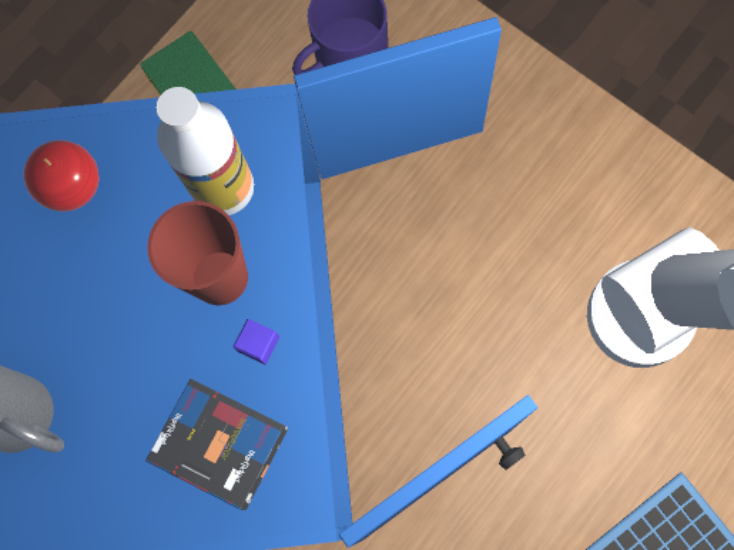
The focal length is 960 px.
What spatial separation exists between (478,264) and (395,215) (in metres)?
0.111

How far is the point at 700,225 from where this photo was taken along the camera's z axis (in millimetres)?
1092

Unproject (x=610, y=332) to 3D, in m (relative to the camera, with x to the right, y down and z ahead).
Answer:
(0.265, 0.063, 1.032)

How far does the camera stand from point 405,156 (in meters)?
1.129

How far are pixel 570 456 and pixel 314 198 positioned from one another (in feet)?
1.342

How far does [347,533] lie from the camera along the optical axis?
0.788 metres

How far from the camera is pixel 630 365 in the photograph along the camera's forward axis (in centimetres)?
104.6

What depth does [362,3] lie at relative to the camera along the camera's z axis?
44.63 inches

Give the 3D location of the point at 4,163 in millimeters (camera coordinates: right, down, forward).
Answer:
(-324, -100, 882)

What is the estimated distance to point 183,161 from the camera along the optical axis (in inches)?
29.14

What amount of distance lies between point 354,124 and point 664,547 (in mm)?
550

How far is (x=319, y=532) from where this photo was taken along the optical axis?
789 millimetres

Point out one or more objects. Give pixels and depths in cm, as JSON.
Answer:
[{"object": "cup", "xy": [198, 252], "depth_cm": 83.4}, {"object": "mug", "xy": [344, 24], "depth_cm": 116.9}, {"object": "bottle", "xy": [203, 150], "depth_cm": 73.3}]

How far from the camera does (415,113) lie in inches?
40.15
